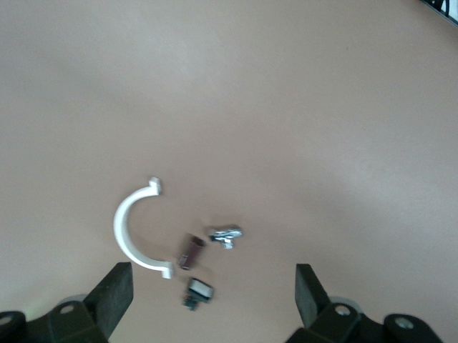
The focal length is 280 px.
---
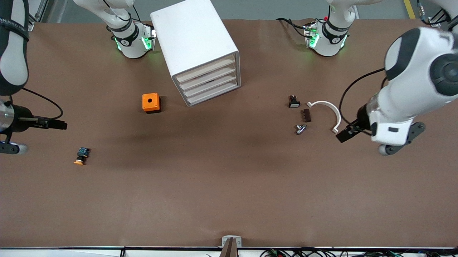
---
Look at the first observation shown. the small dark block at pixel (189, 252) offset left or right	6.9 cm left
